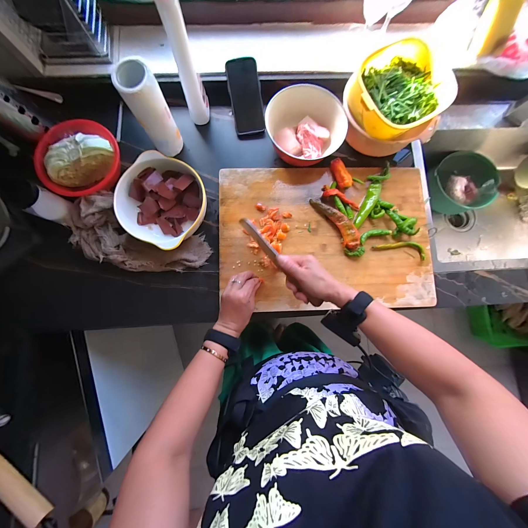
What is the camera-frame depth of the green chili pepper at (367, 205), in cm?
52.1
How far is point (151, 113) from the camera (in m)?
0.427
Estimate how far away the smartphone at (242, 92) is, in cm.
53.4
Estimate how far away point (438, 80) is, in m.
0.441
